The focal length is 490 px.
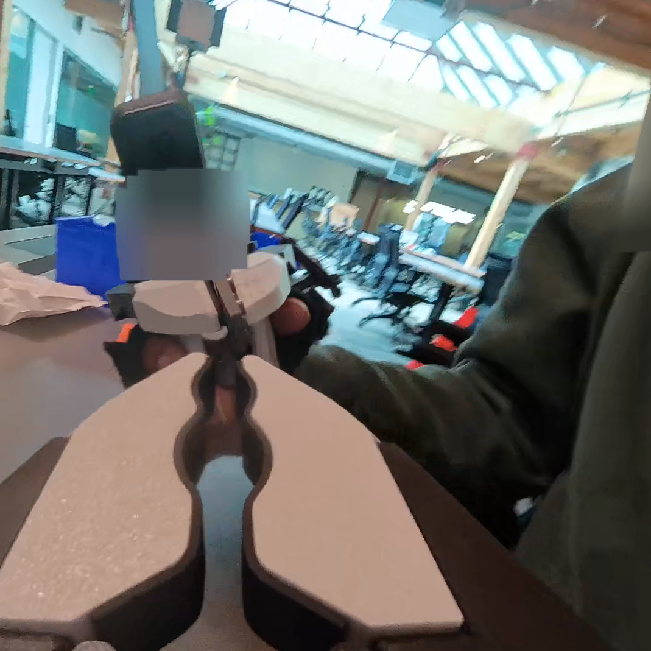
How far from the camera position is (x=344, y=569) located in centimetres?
6.8

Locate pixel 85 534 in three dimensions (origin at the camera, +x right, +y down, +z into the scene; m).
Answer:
(-0.036, 0.032, 0.065)

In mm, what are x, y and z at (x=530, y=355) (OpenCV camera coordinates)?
(143, 27, 396)

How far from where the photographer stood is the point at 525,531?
38.4 centimetres

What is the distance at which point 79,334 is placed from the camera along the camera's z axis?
0.53 metres

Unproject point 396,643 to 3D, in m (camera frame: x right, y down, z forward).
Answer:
(0.009, 0.040, 0.059)

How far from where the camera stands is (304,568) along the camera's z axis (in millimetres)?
67

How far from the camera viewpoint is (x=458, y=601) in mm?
67

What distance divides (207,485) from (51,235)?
3.295 feet

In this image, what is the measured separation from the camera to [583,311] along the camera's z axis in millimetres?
382

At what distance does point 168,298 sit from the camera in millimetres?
167

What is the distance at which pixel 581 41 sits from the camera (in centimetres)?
531.8

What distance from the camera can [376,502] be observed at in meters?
0.08
